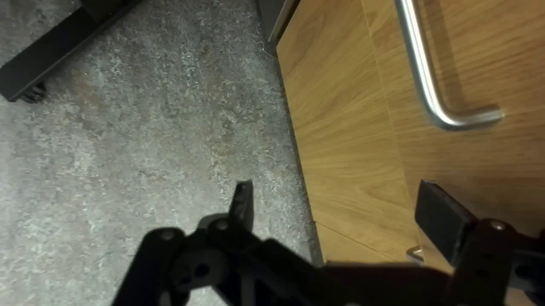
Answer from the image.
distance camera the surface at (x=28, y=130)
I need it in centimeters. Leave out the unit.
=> 76.7
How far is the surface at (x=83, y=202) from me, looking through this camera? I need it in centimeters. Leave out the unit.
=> 78.2
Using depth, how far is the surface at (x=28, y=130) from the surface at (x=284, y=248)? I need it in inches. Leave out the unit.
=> 35.8
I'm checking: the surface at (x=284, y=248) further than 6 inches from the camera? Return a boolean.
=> false
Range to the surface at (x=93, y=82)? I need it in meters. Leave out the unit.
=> 0.801
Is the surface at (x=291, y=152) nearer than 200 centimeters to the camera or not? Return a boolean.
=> true
